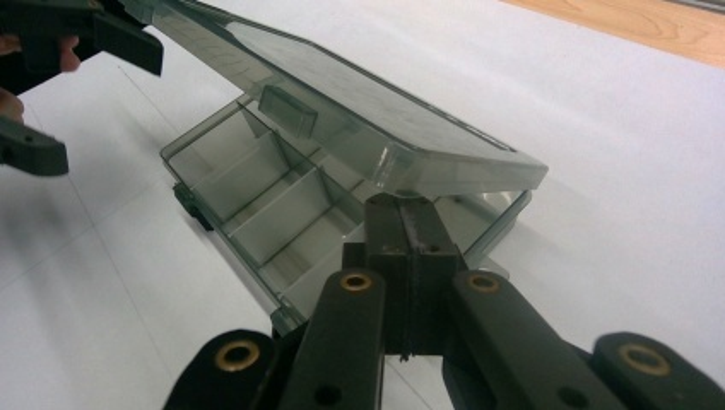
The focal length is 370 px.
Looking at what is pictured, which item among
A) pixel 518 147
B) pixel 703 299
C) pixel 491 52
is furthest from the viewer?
pixel 491 52

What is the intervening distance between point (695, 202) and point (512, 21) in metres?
0.208

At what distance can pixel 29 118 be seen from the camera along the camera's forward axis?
0.370 metres

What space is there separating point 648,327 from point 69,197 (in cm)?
40.2

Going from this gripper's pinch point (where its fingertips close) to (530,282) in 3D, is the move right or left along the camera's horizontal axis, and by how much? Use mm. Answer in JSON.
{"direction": "right", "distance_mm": 83}

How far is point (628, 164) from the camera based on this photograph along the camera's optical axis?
23.1 centimetres

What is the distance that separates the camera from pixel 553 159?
0.242m

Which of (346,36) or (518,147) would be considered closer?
(518,147)

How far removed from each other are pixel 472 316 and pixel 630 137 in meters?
0.246

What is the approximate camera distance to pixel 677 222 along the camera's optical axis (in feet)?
0.674

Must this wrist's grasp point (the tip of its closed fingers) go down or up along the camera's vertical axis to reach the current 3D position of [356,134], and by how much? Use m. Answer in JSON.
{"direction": "up", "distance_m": 0.024}

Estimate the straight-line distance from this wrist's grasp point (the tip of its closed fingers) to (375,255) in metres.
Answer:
0.036

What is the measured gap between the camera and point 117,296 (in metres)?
0.240

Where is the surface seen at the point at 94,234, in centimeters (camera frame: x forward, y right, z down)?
(27.3, -19.7, 2.3)

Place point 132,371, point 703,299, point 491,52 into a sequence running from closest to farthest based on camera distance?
1. point 703,299
2. point 132,371
3. point 491,52

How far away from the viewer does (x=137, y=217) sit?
275 mm

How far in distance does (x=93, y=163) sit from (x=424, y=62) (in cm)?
29.9

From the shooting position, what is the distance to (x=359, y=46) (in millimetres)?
347

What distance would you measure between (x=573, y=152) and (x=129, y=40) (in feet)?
0.957

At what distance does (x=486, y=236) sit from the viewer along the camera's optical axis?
0.174 m

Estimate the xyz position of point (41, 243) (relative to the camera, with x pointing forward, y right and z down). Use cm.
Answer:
(27.7, -24.0, 2.9)

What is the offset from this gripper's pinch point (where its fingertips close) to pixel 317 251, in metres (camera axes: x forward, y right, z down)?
(0.120, -0.037, 0.023)

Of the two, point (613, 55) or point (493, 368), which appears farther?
point (613, 55)

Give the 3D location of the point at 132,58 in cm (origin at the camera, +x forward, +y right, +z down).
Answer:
(24.0, -14.9, -9.5)

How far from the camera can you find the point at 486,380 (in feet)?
0.178

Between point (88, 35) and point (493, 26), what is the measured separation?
30.6 centimetres

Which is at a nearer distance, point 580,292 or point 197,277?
point 580,292
